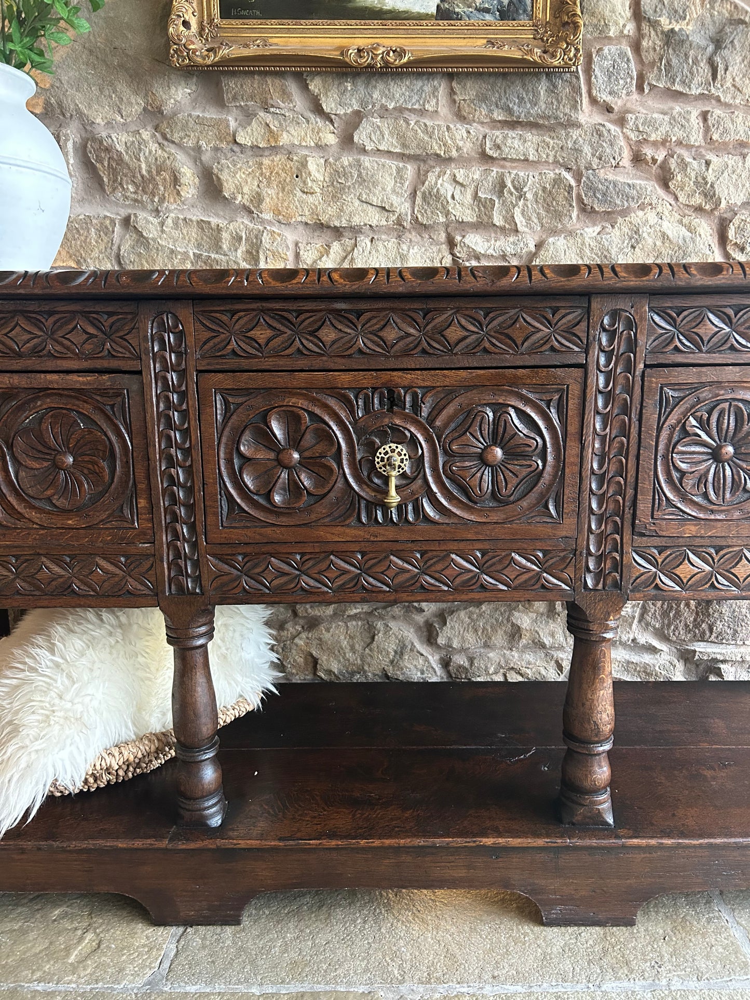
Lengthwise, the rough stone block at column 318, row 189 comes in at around 0.280 metres.
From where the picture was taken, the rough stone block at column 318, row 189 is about 1.165 metres away.
